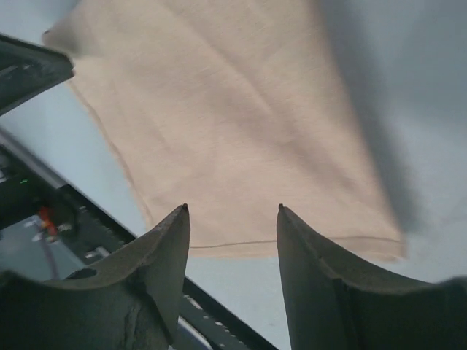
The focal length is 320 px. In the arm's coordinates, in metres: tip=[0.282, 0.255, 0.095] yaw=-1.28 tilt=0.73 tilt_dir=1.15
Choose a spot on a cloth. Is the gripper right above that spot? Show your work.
Cloth: at (206, 84)
Where the gripper would land: (302, 156)
Gap right in the picture ≈ -0.079 m
Gap up in the picture ≈ 0.039 m
Picture right, in the arm's axes = (cos(yaw), sin(yaw)) = (cos(-1.28), sin(-1.28)) = (0.287, -0.958)
Picture up, in the arm's axes = (-sin(yaw), cos(yaw)) = (0.958, 0.287)
Move = gap right * picture right + gap up * picture up = -0.079 * (0.287, -0.958) + 0.039 * (0.958, 0.287) = (0.015, 0.087) m
New position = tip + move = (0.282, 0.255) + (0.015, 0.087) = (0.297, 0.342) m
Distance to move = sqrt(0.015^2 + 0.087^2) = 0.088 m
Lined up (within 0.02 m)? 0.088 >= 0.02, so no
